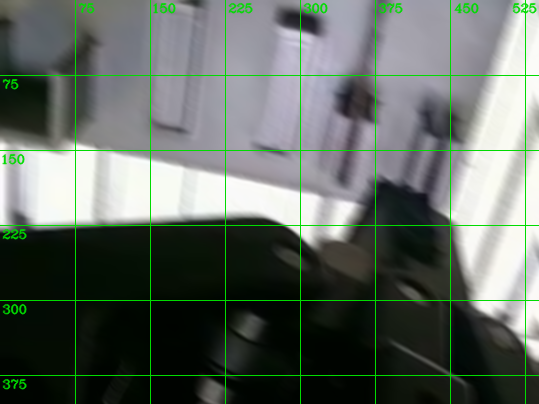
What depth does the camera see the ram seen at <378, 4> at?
Roughly 325 mm.
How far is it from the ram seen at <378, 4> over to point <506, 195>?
107 mm
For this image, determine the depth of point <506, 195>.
Looks like 366 mm.
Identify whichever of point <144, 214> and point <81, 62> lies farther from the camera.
It's point <144, 214>.
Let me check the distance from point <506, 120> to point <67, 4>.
They're about 186 mm apart.
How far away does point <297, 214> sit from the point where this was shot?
It's about 382 mm away.
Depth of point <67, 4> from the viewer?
342 mm.
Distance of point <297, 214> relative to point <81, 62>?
My estimate is 114 mm.
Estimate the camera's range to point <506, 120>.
About 349 mm from the camera.
